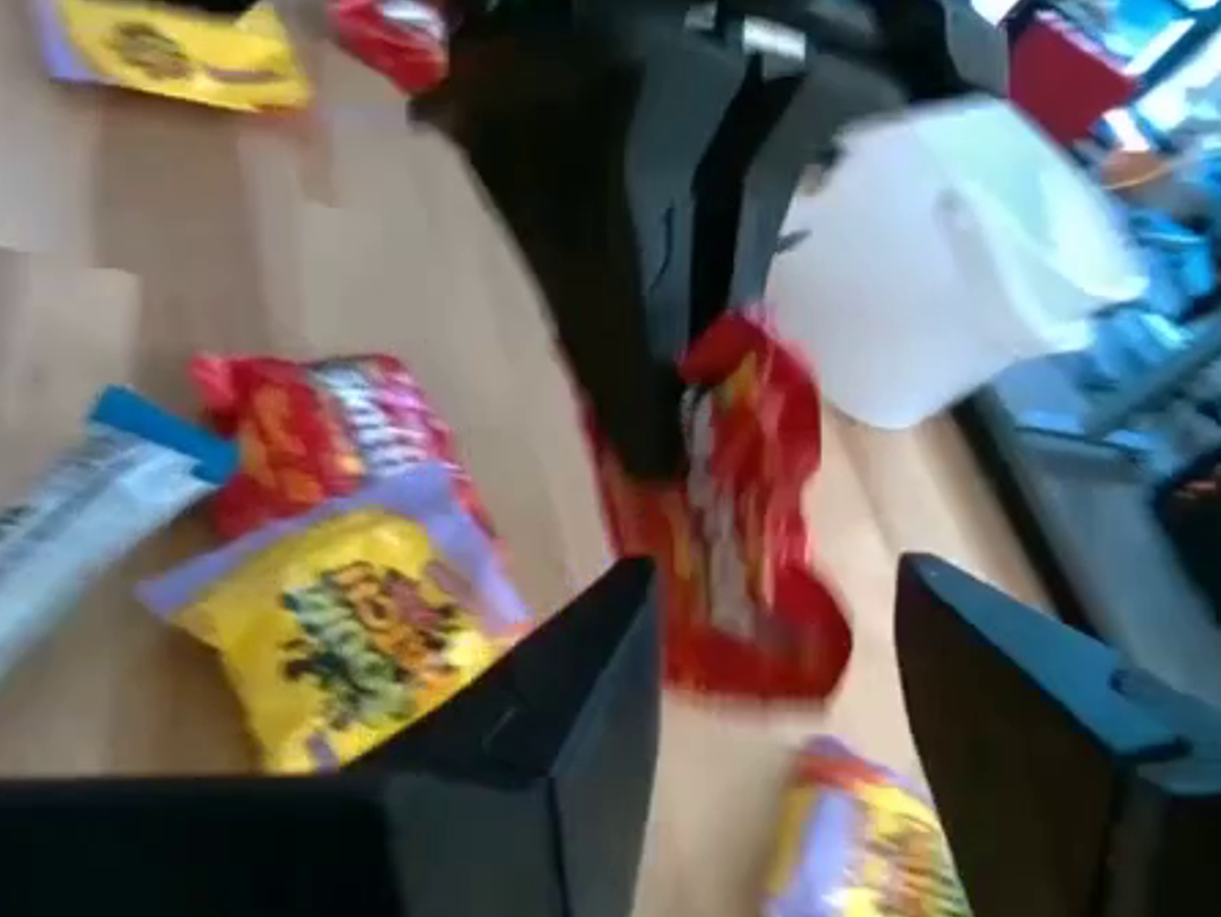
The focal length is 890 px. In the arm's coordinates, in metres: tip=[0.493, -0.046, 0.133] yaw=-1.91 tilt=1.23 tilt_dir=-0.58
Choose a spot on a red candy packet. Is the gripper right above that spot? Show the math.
Red candy packet: pixel (759, 639)
Spot straight below the gripper: (405, 908)
Offset right in the picture ≈ 0.021 m
Offset up in the picture ≈ 0.019 m
Picture right, in the arm's axes = (cos(yaw), sin(yaw)) = (cos(-1.91), sin(-1.91)) = (-0.333, -0.943)
Picture up, in the arm's axes = (-sin(yaw), cos(yaw)) = (0.943, -0.333)
Move = offset right × picture right + offset up × picture up = 0.021 × (-0.333, -0.943) + 0.019 × (0.943, -0.333) = (0.011, -0.026) m
Target = tip + move = (0.493, -0.046) + (0.011, -0.026) = (0.504, -0.072) m
Distance to move = √(0.011² + (-0.026)²) = 0.028 m
Lined up (within 0.02 m)? 0.028 ≥ 0.02, so no
